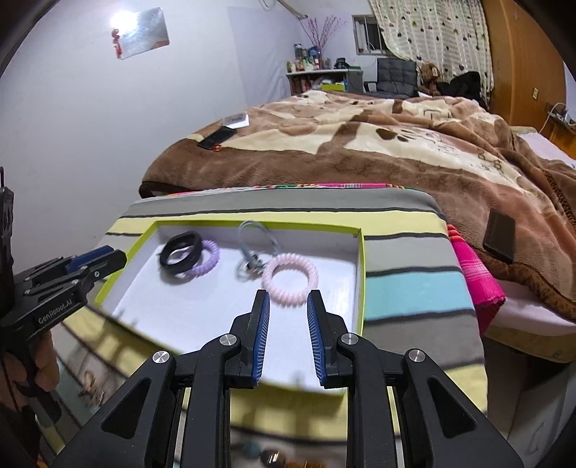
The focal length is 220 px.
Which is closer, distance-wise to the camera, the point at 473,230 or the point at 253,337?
the point at 253,337

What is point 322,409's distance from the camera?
12.3 centimetres

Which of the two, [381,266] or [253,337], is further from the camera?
[381,266]

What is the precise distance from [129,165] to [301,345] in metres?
1.556

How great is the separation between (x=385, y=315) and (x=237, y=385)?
0.145m

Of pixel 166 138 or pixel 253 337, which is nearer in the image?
pixel 253 337

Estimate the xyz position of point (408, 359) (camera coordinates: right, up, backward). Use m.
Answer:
(0.043, -0.042, -0.062)

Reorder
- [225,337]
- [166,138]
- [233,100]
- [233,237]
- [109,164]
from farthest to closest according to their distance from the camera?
[233,100]
[166,138]
[109,164]
[233,237]
[225,337]

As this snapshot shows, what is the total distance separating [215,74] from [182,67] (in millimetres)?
310

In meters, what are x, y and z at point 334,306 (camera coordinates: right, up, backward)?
(0.042, -0.056, -0.185)

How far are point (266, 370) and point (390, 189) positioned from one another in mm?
279

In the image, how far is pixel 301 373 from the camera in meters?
0.146

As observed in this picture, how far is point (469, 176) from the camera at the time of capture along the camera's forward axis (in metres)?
0.401

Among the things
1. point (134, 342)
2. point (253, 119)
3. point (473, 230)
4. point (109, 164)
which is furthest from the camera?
point (109, 164)

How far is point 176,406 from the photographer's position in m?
0.054

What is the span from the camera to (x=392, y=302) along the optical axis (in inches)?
6.87

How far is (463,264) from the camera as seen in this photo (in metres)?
0.256

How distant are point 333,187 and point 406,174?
25.7cm

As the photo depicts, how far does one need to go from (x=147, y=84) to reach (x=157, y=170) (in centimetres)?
94.5

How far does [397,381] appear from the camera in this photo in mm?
62

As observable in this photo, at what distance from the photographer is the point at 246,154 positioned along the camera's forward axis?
0.650 m

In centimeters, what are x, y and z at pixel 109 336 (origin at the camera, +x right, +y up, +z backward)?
(-21.0, -11.2, -18.3)

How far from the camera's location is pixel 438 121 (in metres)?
0.655
